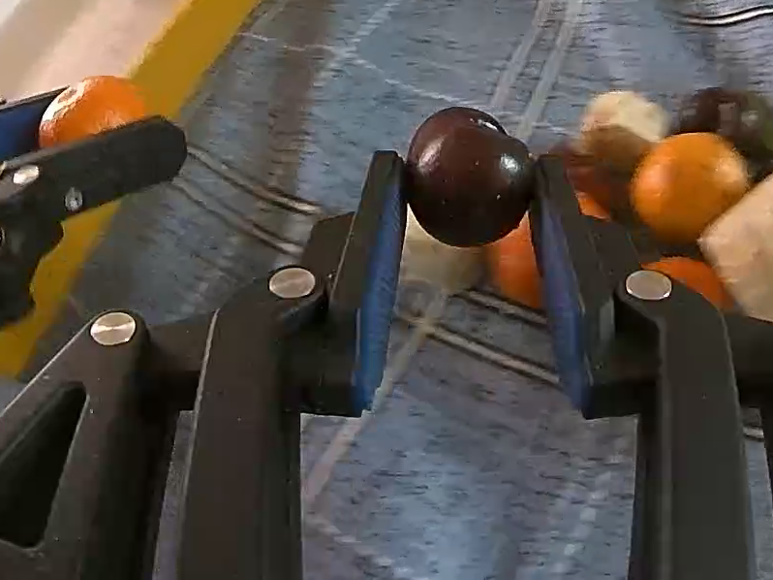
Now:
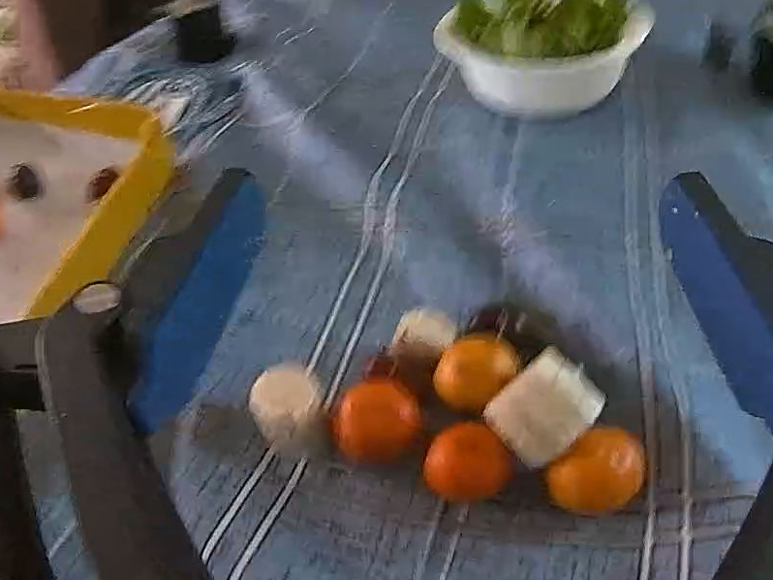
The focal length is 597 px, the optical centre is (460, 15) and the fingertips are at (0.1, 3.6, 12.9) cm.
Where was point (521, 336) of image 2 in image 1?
[749, 138]
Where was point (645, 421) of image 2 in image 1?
out of view
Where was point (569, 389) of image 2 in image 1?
out of view
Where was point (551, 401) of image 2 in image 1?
out of view
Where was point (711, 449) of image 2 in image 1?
out of view
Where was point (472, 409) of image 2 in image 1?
[682, 236]
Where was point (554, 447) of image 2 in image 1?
out of view
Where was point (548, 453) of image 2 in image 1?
out of view
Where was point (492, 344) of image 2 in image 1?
[714, 146]
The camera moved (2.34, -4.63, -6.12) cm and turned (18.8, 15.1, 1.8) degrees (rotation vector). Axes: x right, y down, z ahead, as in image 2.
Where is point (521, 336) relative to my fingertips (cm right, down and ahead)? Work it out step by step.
Same point in image 1: (749, 138)
Lens distortion: too large to triangulate
Estimated depth ≈ 23.3 cm
Right of the camera ≈ 2.7 cm
Down from the camera ≈ 14.0 cm
From the fingertips = (right, down, depth) − fingertips = (2.7, 14.0, 23.3) − (0.1, 3.6, 12.9) = (2.6, 10.4, 10.4) cm
Between the fingers? no
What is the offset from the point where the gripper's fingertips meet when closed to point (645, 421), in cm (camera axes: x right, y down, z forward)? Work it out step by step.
Same point in image 1: out of view, so can't triangulate
Estimated depth ≈ 18.8 cm
Right of the camera ≈ 7.3 cm
Down from the camera ≈ 16.1 cm
From the fingertips = (right, down, depth) − fingertips = (7.3, 16.1, 18.8) − (0.1, 3.6, 12.9) = (7.2, 12.5, 5.9) cm
Between the fingers? no
